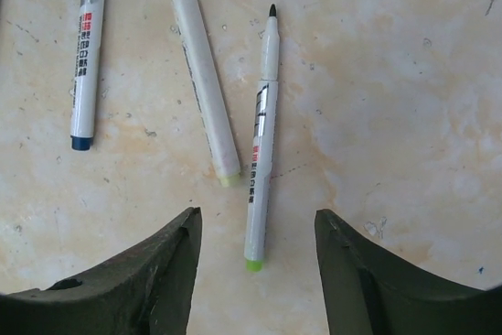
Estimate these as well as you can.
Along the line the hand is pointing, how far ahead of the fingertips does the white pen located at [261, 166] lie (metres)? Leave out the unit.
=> 0.034
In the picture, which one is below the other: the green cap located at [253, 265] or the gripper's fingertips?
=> The green cap located at [253, 265]
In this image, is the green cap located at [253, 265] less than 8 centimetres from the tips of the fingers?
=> Yes
